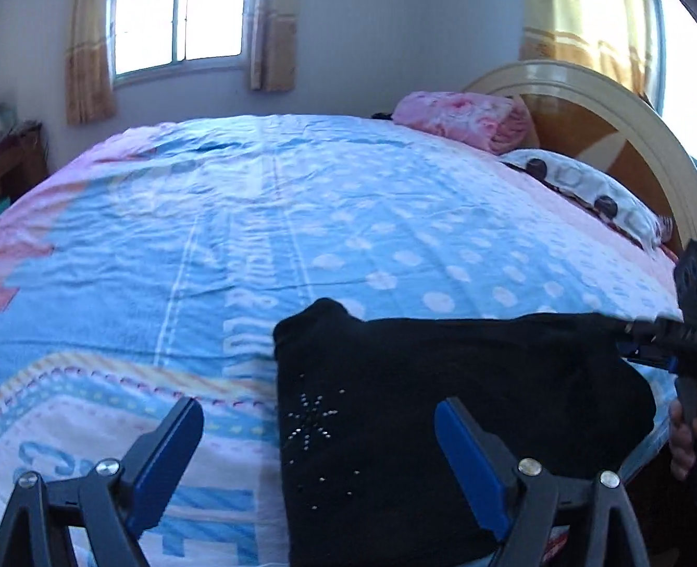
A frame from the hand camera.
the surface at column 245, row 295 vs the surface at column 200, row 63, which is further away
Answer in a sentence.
Comparing the surface at column 200, row 63 and the surface at column 245, row 295, the more distant object is the surface at column 200, row 63.
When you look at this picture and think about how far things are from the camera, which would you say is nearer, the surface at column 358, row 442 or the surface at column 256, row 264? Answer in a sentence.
Between the surface at column 358, row 442 and the surface at column 256, row 264, the one closer to the camera is the surface at column 358, row 442.
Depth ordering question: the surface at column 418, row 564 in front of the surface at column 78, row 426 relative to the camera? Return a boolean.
true
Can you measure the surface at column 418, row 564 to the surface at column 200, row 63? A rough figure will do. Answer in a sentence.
The estimated distance from the surface at column 200, row 63 to the surface at column 418, row 564 is 2.45 m.
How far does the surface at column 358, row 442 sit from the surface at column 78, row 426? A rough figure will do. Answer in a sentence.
A straight line from the surface at column 78, row 426 to the surface at column 358, row 442 would be 0.17 m long.
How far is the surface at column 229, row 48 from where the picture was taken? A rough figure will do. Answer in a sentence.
The z-distance from the camera to the surface at column 229, row 48 is 1.67 m.
